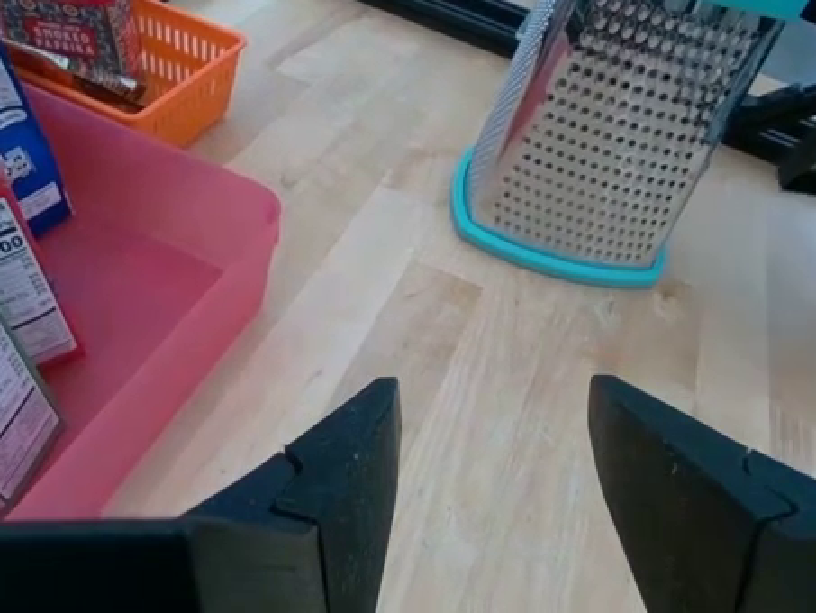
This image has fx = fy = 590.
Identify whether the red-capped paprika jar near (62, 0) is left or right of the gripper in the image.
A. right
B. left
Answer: B
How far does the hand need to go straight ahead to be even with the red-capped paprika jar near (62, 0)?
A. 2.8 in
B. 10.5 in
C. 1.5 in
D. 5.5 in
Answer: B
